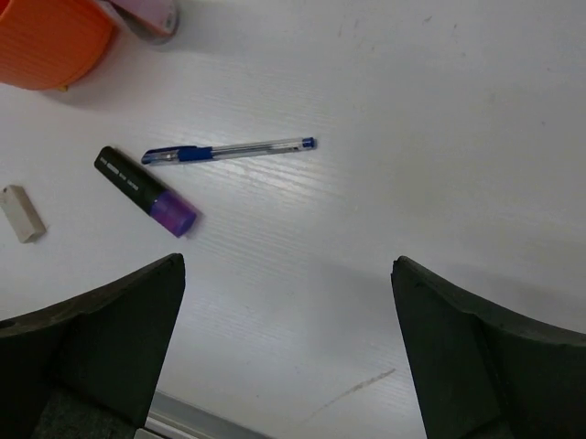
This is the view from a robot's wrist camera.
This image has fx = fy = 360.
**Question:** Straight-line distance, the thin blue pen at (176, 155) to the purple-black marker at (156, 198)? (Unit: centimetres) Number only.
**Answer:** 4

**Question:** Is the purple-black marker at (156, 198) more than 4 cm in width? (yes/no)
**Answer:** No.

